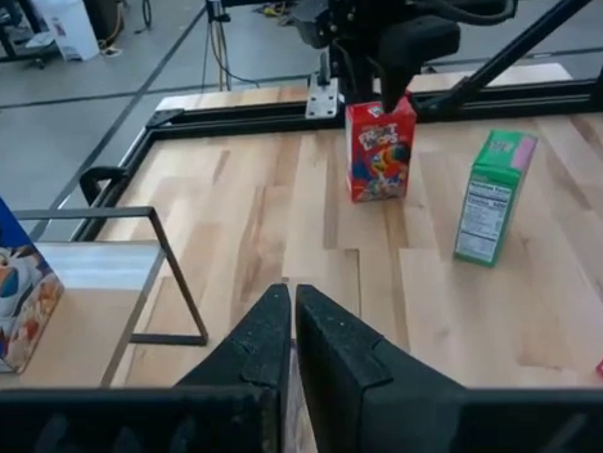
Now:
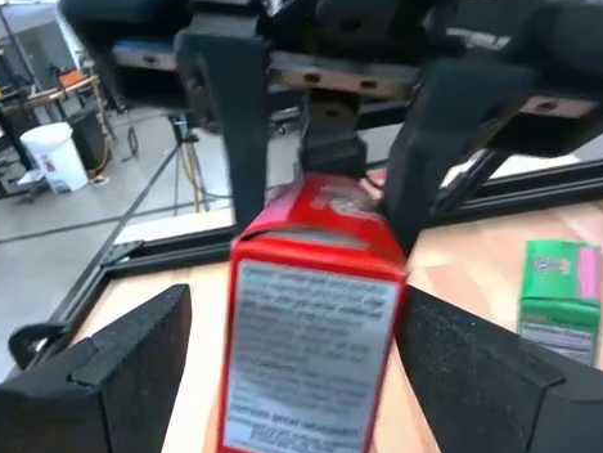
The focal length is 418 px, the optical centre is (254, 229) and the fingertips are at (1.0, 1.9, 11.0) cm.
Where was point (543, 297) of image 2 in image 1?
[485, 164]
